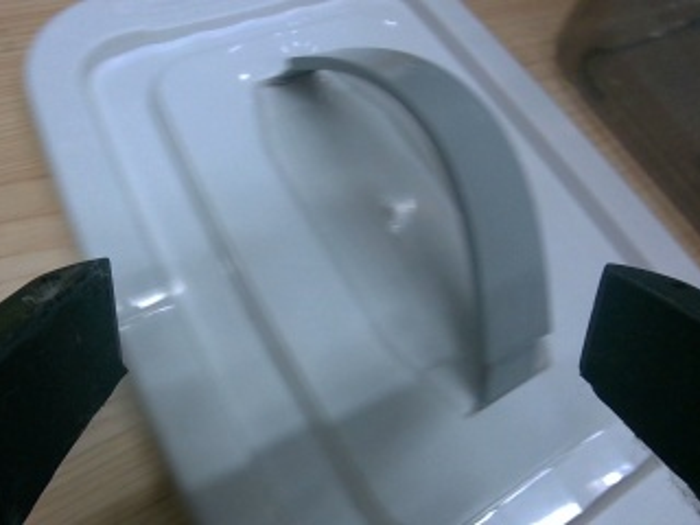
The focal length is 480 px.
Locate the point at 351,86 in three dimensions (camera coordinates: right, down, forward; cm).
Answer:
(0.0, -6.8, 18.5)

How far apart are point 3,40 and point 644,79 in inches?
10.33

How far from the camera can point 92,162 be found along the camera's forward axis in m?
0.143

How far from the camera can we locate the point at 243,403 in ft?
0.420

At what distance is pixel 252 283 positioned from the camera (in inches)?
5.62

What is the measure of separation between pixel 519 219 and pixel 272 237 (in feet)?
0.239

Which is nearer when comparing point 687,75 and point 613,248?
point 613,248

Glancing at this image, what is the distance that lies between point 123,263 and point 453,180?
9.6 centimetres

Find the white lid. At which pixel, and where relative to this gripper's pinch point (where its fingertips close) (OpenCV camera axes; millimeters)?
(204, 219), offset (-45, -21, 34)

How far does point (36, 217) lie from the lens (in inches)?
5.36

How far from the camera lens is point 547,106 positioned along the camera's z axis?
0.201 metres

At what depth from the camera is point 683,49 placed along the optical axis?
236 millimetres

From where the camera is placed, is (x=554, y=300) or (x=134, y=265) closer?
(x=134, y=265)

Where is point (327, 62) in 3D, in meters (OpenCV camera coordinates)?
(-0.007, -0.062, 0.147)

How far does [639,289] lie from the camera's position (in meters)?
0.077

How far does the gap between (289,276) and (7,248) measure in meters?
0.084

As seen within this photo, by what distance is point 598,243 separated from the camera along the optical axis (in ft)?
0.579

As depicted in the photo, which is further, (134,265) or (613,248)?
(613,248)
